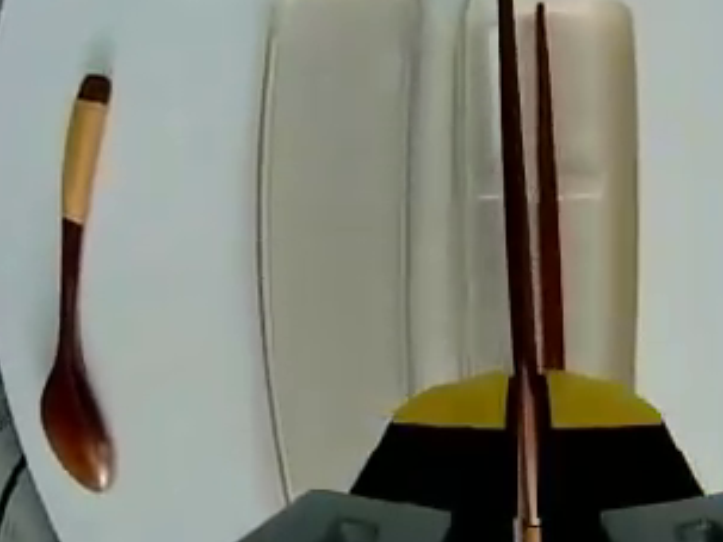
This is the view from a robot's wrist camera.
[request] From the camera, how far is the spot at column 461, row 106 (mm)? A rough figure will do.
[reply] 152mm.
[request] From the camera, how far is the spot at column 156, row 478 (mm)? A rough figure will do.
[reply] 202mm.
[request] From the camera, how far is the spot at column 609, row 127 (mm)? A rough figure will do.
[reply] 139mm.
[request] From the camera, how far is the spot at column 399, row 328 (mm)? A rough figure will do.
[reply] 168mm.
